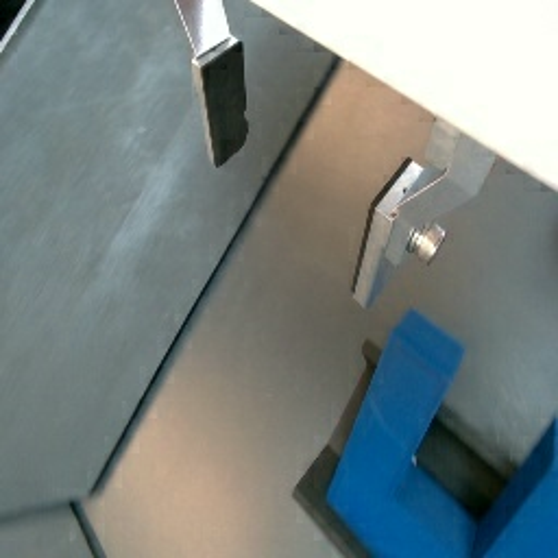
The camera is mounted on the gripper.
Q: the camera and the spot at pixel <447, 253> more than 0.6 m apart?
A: no
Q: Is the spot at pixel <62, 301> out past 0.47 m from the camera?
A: no
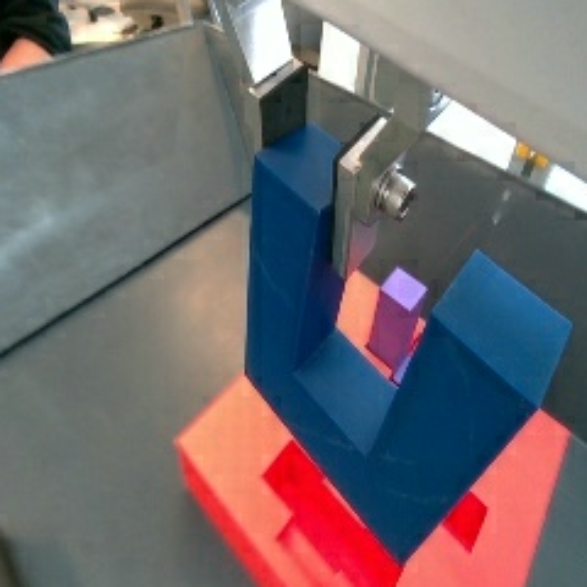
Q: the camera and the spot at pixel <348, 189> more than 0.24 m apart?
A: no
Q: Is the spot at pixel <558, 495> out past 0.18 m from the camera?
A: yes
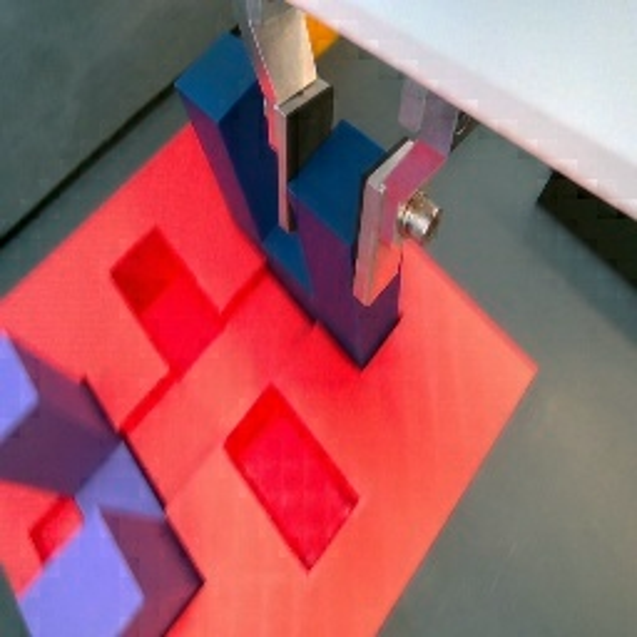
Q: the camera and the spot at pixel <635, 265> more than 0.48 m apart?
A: no
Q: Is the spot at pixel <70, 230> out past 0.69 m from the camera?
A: no
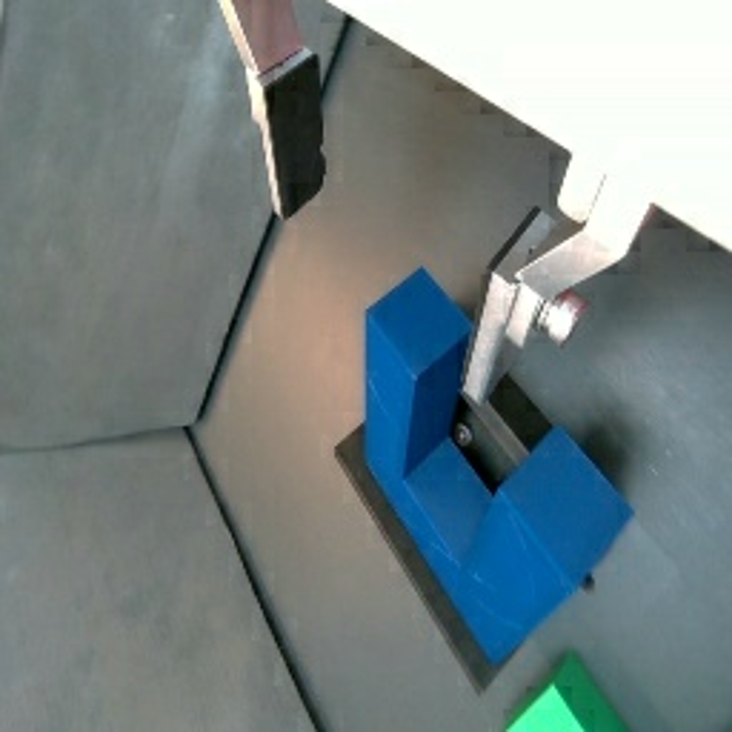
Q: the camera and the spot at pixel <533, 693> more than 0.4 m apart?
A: no
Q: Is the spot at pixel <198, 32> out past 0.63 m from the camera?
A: no
